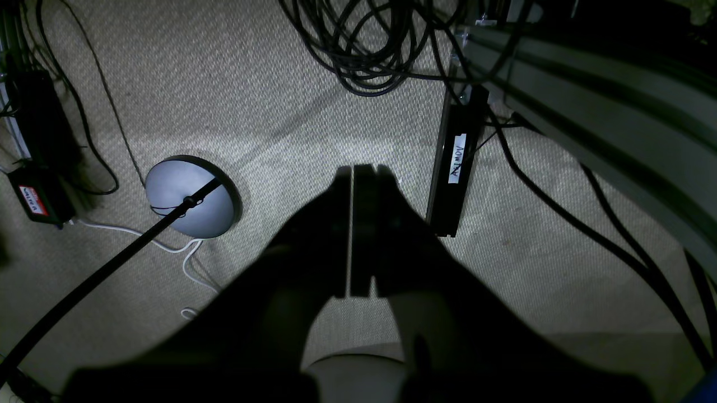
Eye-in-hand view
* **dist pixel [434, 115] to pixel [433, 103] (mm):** 24
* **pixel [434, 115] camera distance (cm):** 62.3
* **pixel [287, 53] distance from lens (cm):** 60.1
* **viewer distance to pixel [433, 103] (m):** 0.613
